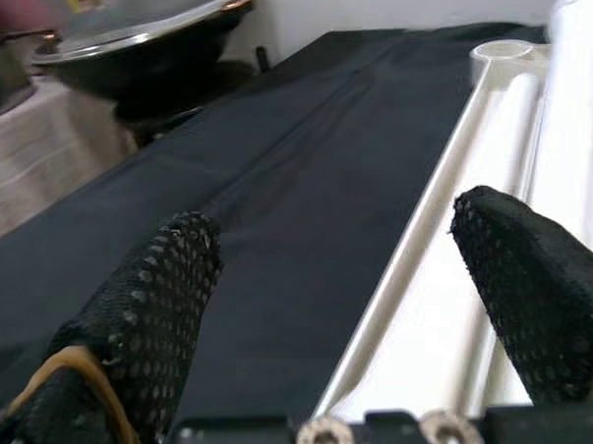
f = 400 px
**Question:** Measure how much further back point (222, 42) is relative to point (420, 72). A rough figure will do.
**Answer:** About 293 millimetres.

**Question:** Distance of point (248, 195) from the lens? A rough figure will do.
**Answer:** Around 293 millimetres.

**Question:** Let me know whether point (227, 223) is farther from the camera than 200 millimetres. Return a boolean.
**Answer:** True

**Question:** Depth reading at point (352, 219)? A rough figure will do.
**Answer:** It's roughly 248 millimetres from the lens.

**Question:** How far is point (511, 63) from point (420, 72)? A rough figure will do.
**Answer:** It comes to 128 millimetres.

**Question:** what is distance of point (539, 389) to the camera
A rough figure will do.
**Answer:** The camera is 69 millimetres from point (539, 389).

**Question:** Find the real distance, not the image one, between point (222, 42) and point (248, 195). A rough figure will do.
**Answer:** About 520 millimetres apart.

